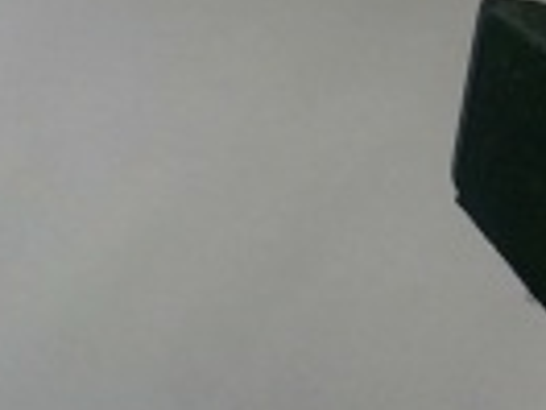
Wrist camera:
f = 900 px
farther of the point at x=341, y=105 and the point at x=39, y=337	The point at x=341, y=105
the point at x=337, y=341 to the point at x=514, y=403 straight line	36 millimeters
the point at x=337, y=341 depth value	198 millimeters
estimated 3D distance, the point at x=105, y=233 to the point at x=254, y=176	40 millimeters
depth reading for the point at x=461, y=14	271 millimeters
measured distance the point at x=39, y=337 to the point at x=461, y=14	157 millimeters
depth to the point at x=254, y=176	223 millimeters
